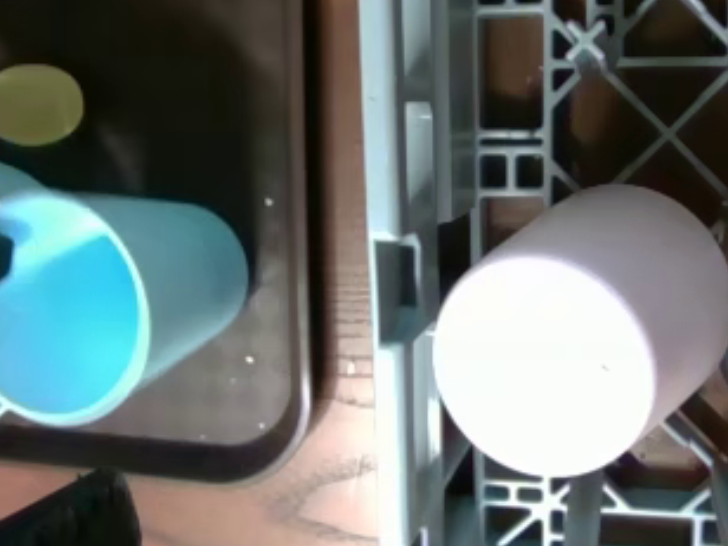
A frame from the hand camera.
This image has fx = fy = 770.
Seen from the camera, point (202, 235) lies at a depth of 31.4 cm.
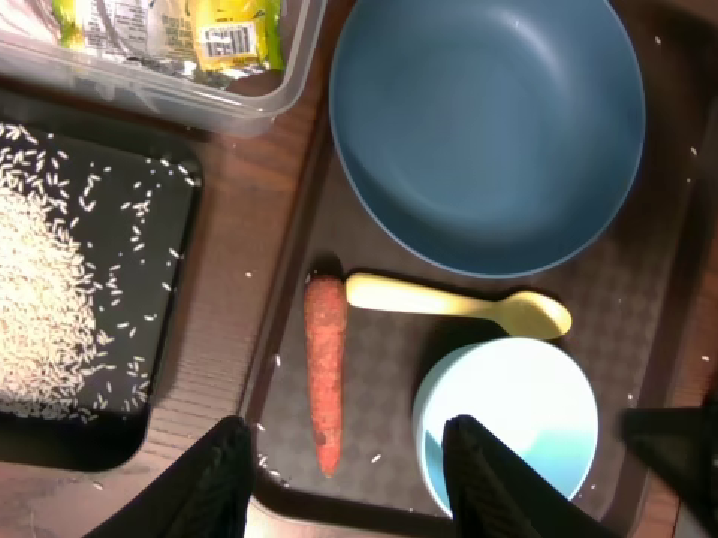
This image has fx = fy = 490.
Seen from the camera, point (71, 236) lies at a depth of 28.0 cm.
